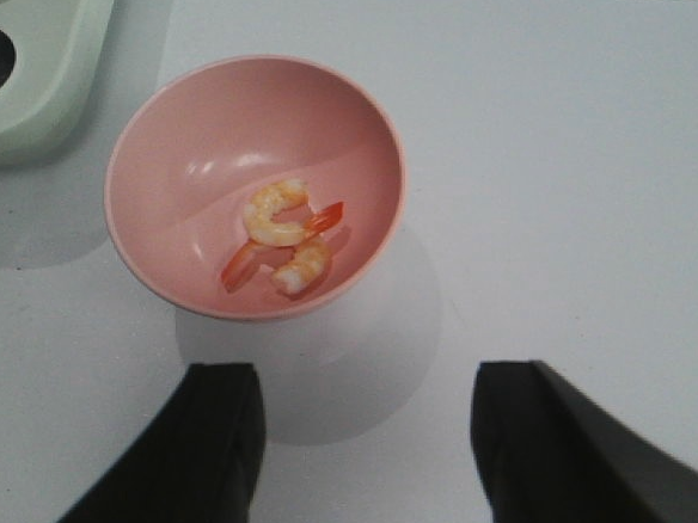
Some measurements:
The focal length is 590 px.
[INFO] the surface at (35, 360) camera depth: 29.8 centimetres
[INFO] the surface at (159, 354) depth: 29.9 centimetres
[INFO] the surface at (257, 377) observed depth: 10.6 centimetres
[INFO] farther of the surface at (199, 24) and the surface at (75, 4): the surface at (199, 24)
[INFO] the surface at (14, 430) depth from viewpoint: 28.5 centimetres
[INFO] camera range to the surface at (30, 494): 27.4 centimetres
